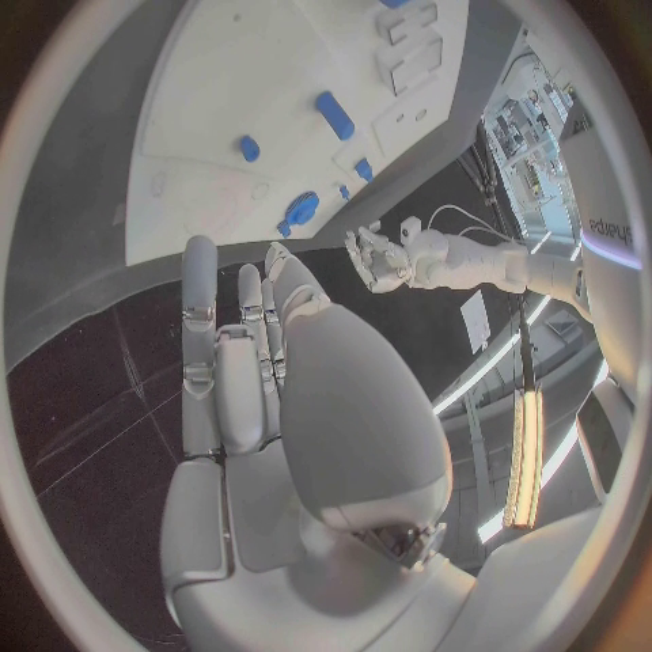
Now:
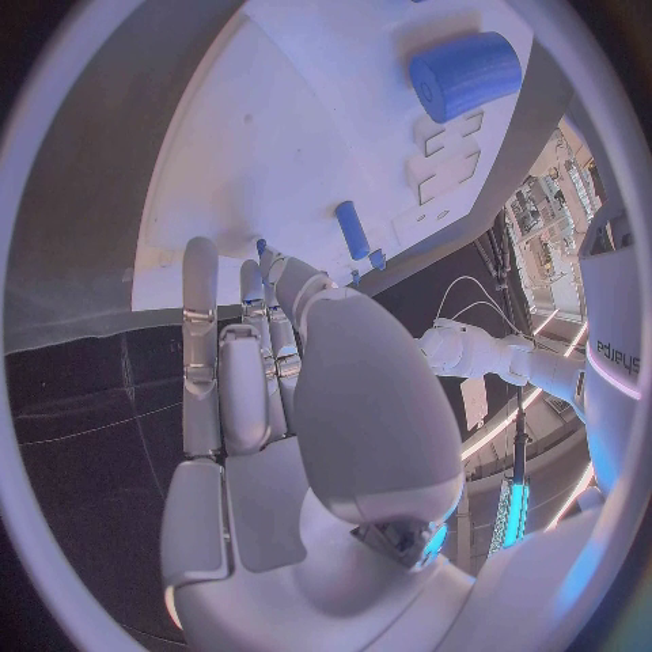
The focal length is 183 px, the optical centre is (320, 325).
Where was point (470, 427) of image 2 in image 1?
[475, 349]
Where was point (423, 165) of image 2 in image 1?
[390, 53]
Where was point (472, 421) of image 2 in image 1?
[476, 344]
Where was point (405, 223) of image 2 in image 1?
[385, 125]
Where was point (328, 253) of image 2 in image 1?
[314, 165]
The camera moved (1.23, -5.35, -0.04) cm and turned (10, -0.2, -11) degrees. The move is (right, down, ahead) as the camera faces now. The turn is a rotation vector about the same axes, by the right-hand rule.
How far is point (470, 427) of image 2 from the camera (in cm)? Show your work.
Match in image 1: (475, 349)
Lens distortion: too large to triangulate
Depth: about 92.8 cm
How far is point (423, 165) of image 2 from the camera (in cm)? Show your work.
Match in image 1: (390, 53)
Lens distortion: too large to triangulate
Depth: about 11.5 cm
